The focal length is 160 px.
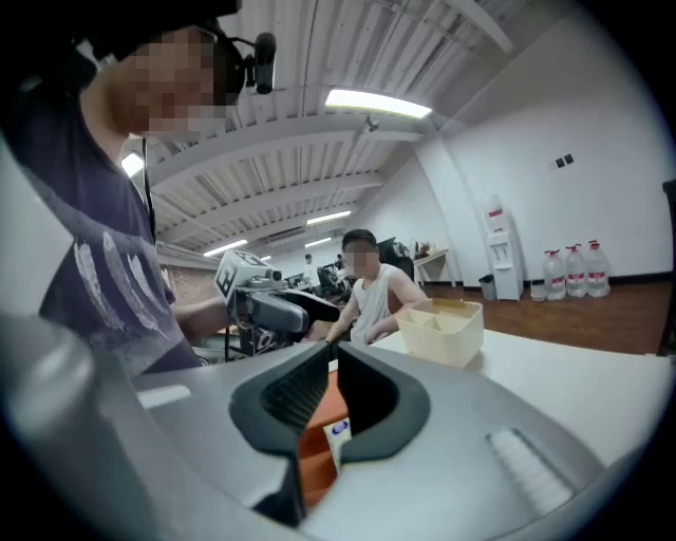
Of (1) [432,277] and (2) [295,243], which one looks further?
(2) [295,243]

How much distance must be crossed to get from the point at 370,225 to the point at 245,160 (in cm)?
321.5

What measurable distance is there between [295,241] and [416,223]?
308.6 centimetres

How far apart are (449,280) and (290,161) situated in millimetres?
3228

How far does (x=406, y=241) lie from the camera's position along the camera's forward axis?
311.0cm

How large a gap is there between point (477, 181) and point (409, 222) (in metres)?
1.468

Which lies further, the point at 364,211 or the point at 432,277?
the point at 364,211

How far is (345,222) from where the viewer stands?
14.506 ft

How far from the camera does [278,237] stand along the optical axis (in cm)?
415.0

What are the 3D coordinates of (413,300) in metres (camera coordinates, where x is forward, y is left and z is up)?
(0.643, -0.322, -0.142)

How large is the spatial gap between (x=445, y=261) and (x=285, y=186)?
3.152 m

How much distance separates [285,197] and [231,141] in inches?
60.73

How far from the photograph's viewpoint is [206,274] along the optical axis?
12.680 ft

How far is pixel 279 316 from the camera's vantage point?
152mm

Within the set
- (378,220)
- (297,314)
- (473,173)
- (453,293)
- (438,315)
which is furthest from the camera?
(378,220)

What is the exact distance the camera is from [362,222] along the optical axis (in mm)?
4444

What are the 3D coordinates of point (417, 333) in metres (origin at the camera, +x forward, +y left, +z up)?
(0.361, -0.198, -0.166)

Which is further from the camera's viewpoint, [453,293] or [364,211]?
[364,211]

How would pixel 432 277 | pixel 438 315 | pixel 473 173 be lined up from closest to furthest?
pixel 438 315, pixel 473 173, pixel 432 277

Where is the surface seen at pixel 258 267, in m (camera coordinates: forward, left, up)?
(0.216, 0.116, 0.000)

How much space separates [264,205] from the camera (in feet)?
8.818

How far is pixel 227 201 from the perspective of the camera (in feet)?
8.108

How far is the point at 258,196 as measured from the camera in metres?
2.666
